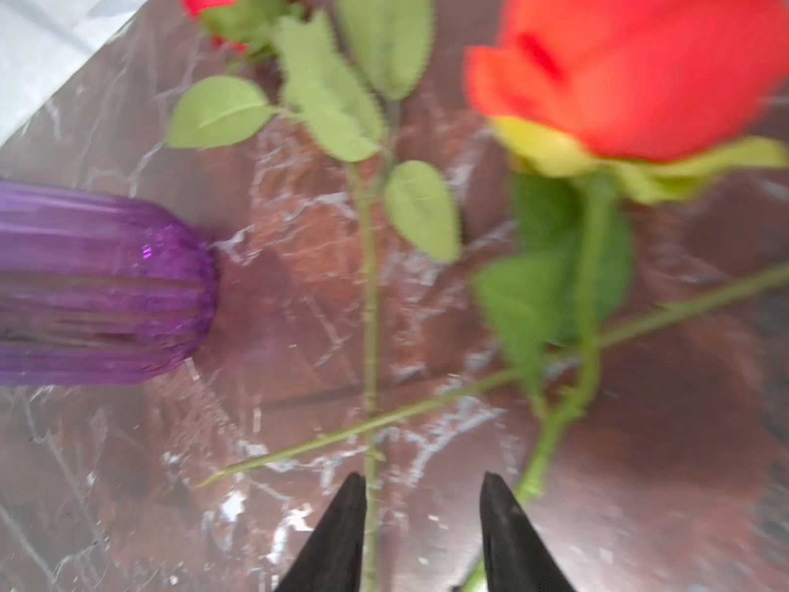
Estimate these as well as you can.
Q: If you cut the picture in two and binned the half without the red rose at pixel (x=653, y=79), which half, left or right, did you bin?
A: Left
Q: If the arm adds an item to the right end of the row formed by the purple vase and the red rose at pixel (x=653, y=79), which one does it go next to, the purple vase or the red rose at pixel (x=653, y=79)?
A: The red rose
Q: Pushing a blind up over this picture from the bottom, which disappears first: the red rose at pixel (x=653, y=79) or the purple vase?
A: The purple vase
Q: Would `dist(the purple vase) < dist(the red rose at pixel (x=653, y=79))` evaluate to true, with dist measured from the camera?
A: No
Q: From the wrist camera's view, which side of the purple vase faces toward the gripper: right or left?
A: Right
